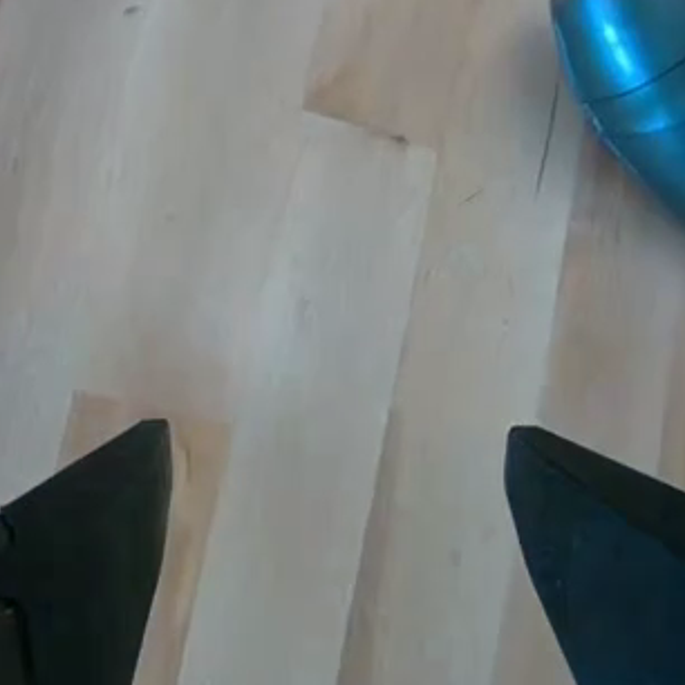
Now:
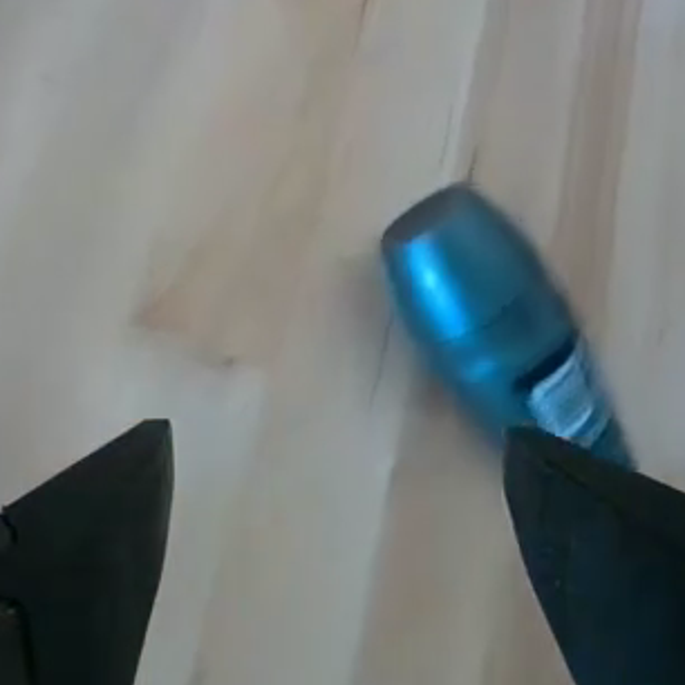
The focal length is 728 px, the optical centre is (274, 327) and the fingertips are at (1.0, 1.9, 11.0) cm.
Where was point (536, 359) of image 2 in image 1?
out of view
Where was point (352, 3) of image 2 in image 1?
out of view
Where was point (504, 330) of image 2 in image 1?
out of view
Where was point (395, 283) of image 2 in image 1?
[566, 40]
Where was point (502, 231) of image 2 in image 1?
out of view
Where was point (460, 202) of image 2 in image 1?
out of view
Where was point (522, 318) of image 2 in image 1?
out of view
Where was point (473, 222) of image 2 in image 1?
out of view
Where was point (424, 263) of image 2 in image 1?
[599, 13]
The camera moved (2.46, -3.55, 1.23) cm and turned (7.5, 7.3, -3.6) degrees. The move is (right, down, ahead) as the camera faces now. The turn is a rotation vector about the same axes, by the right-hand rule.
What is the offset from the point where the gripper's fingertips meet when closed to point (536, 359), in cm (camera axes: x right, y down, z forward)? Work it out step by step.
Match in image 1: out of view, so can't triangulate
Depth ≈ 20.4 cm
Right of the camera = (x - centre x) · depth / focal length = (536 - 274) · 20.4 / 728 = 7.3 cm
Down from the camera = (y - centre y) · depth / focal length = (359 - 327) · 20.4 / 728 = 0.9 cm
Offset = (right, down, depth) - fingertips = (7.3, 0.9, 20.4) - (1.0, 1.9, 11.0) = (6.3, -1.0, 9.4) cm
Would the fingertips close on that exact spot? no
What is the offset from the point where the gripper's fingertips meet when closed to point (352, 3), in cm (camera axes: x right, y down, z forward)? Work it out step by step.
Match in image 1: out of view, so can't triangulate
Depth ≈ 25.0 cm
Right of the camera = (x - centre x) · depth / focal length = (352 - 274) · 25.0 / 728 = 2.7 cm
Down from the camera = (y - centre y) · depth / focal length = (3 - 327) · 25.0 / 728 = -11.1 cm
Offset = (right, down, depth) - fingertips = (2.7, -11.1, 25.0) - (1.0, 1.9, 11.0) = (1.7, -13.0, 14.0) cm
Would the fingertips close on that exact spot? no
